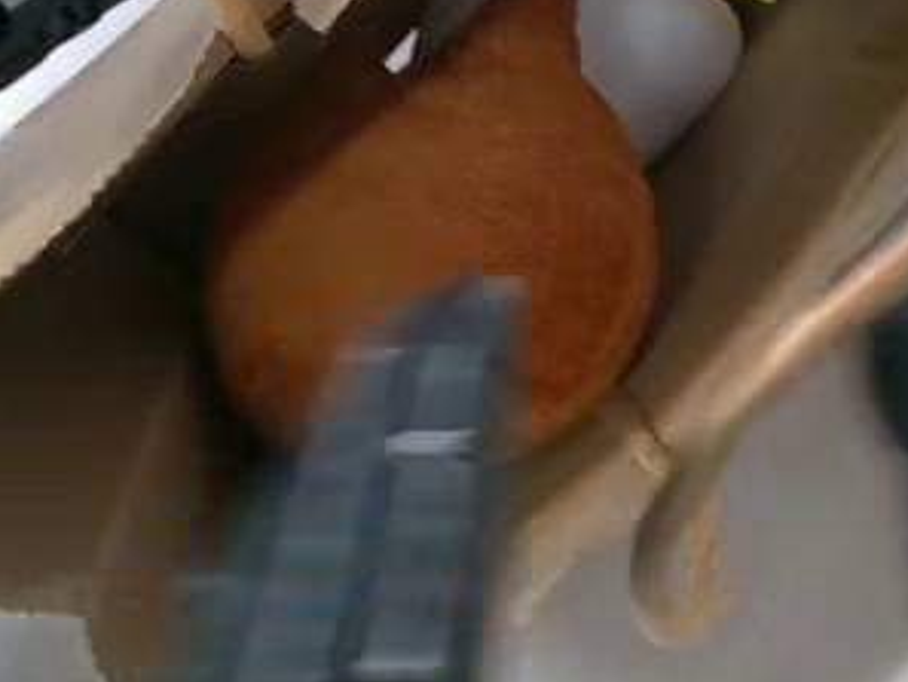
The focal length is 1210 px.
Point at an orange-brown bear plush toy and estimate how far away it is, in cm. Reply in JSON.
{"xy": [490, 163], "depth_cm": 16.3}
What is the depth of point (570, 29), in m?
0.184
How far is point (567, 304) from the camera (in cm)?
16.0
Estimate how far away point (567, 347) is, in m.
0.160
